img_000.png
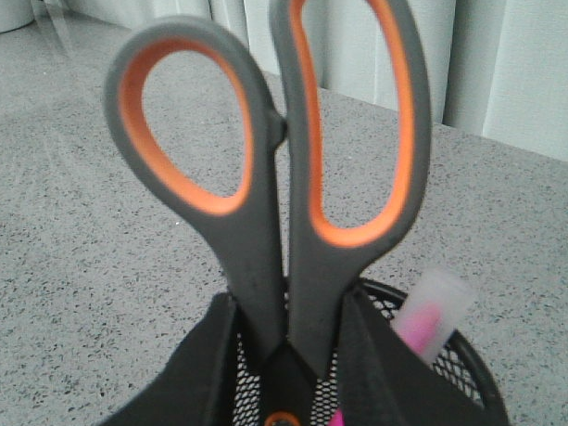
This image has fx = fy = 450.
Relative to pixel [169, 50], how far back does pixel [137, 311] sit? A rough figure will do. Roughly 0.19 metres.
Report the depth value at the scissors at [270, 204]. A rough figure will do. Roughly 0.09 metres.
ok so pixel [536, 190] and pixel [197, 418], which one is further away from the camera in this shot Pixel [536, 190].
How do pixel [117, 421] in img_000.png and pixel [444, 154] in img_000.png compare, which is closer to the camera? Pixel [117, 421] in img_000.png.
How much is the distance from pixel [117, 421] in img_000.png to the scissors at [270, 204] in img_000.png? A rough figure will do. Roughly 0.05 metres.
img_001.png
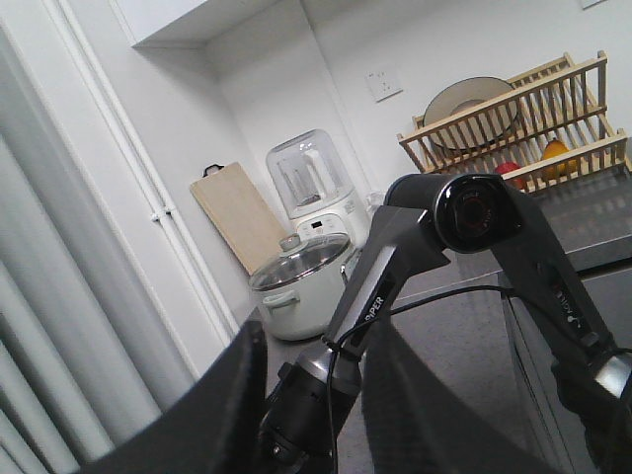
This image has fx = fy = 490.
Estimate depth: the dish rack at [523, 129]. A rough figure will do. Roughly 1.15 metres.
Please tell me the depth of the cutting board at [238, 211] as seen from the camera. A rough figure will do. Roughly 1.28 metres.
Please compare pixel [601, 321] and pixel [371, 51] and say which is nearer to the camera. Pixel [601, 321].
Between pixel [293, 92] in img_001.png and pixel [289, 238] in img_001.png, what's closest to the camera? Pixel [289, 238] in img_001.png.
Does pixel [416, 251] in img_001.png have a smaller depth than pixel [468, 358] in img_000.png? No.
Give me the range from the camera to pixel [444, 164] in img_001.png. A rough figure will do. Roughly 1.21 metres.
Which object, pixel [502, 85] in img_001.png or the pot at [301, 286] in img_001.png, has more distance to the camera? Pixel [502, 85] in img_001.png.
